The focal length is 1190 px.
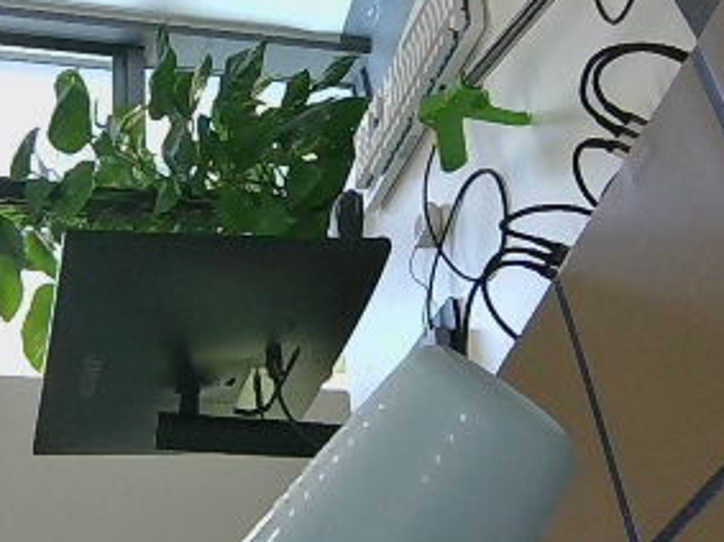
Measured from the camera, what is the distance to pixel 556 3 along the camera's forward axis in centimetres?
114.4

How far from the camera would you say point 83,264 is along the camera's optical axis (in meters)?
1.11

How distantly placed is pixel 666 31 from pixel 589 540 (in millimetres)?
393

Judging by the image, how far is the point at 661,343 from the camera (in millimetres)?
795

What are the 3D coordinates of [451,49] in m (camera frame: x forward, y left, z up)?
(1.370, -0.104, 0.256)

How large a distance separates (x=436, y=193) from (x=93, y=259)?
48.8 centimetres

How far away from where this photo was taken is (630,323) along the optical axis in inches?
32.81

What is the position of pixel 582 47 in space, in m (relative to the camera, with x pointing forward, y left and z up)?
(1.085, -0.200, 0.204)

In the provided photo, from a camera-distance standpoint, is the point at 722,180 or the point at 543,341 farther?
the point at 543,341

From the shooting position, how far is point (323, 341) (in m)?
1.28

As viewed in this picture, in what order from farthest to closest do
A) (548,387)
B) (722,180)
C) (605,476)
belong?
(548,387)
(605,476)
(722,180)

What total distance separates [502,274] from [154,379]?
0.40m

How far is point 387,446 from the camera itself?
0.39 metres

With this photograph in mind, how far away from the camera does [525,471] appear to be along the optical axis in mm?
394

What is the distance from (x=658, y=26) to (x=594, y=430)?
326 millimetres

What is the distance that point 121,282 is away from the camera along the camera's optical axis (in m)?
1.14

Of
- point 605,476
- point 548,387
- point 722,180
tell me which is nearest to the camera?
point 722,180

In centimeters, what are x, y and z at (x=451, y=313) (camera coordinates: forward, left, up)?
(135.7, -10.1, -4.7)

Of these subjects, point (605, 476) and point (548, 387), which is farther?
point (548, 387)

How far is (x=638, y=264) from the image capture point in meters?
0.83

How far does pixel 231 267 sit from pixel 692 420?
0.52 meters

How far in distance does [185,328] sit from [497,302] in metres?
0.32
